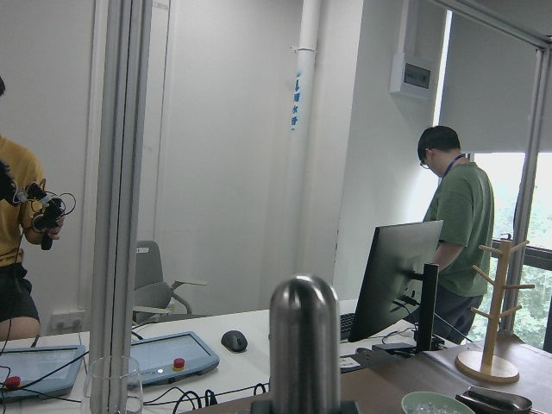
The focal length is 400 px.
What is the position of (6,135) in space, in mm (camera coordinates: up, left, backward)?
(412, 1513, -2239)

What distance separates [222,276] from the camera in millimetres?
2981

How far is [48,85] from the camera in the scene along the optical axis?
2.318 m

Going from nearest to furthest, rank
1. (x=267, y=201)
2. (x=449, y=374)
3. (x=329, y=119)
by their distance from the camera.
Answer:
(x=449, y=374), (x=329, y=119), (x=267, y=201)

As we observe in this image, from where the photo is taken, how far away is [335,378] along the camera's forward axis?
129 mm

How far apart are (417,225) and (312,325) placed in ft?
3.815

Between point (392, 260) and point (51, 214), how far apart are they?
101.8cm

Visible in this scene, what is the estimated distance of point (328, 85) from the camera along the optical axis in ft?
8.807

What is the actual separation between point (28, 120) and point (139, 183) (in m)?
2.086

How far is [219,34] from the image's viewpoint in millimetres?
2779

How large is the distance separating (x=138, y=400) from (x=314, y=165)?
7.678 ft

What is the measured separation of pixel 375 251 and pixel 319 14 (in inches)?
89.50

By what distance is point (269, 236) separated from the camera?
10.176 ft

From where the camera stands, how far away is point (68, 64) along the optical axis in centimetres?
235.7

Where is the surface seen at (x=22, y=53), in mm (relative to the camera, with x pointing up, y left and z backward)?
(878, 1424, -2239)

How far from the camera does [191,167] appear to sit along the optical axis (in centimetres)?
277.7

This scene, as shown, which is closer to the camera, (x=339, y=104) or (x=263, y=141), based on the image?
(x=339, y=104)

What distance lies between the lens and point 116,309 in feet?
2.132

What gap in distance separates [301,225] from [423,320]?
5.530ft

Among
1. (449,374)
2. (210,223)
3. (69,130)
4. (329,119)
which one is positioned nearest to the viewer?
(449,374)

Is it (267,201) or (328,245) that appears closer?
(328,245)

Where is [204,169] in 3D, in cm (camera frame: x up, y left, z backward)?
(28.1, 50.4, -282.6)

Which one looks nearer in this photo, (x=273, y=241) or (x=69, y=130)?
(x=69, y=130)
